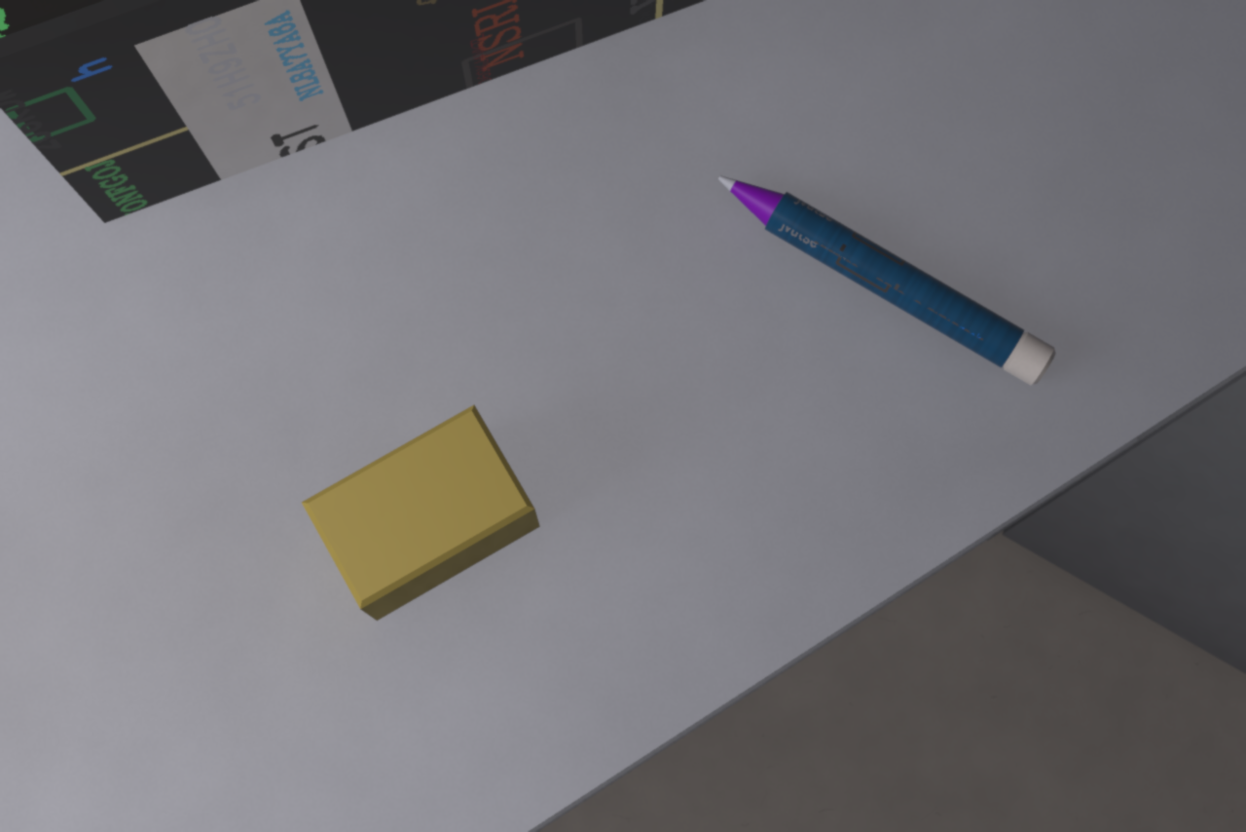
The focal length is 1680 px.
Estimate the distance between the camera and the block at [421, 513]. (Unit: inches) 14.8 inches
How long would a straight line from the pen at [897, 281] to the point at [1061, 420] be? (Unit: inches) 2.1 inches
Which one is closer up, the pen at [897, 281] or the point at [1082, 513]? the pen at [897, 281]
